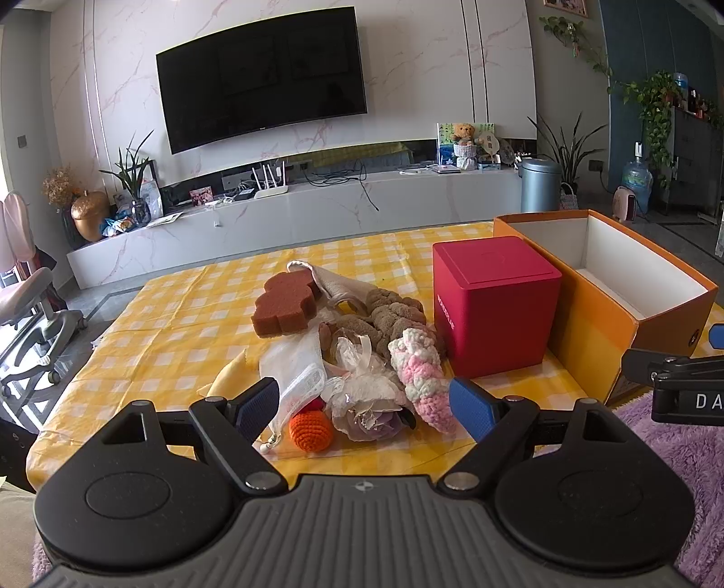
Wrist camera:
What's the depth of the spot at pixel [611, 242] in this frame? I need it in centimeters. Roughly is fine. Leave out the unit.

45

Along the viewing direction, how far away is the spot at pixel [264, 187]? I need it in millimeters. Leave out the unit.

1930

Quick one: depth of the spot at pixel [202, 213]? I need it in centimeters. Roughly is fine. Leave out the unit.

176

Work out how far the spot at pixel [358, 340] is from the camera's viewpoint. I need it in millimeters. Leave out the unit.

365

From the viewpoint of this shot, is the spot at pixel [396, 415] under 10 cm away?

nope

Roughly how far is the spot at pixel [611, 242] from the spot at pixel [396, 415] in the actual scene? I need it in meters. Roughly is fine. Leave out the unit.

0.47

